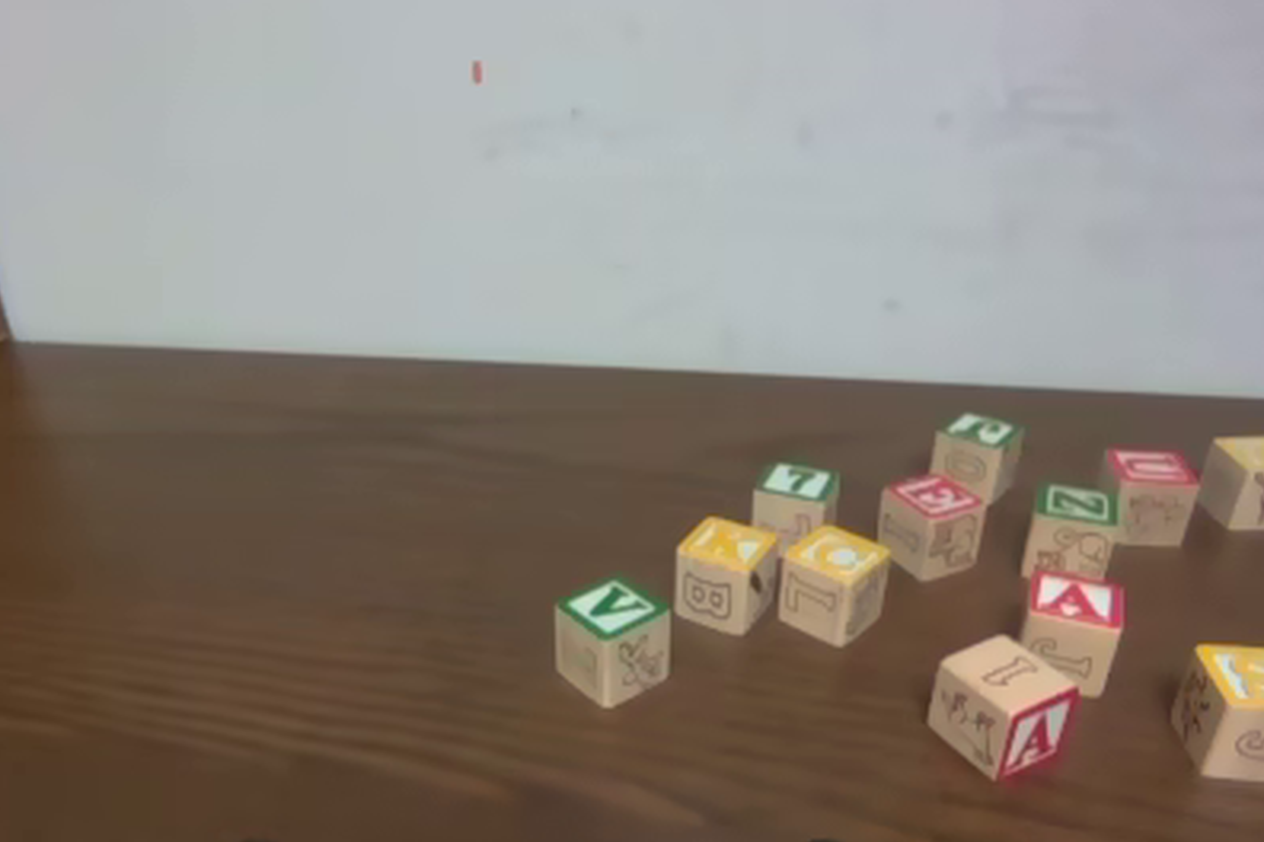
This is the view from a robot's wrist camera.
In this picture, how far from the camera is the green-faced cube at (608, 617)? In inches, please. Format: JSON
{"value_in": 14.1}

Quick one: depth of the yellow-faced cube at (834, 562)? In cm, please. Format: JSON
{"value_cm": 38.2}

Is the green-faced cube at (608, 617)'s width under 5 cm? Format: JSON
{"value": true}

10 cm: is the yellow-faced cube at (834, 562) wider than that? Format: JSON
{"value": false}

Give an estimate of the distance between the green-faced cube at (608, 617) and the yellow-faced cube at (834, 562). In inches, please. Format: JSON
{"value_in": 3.6}

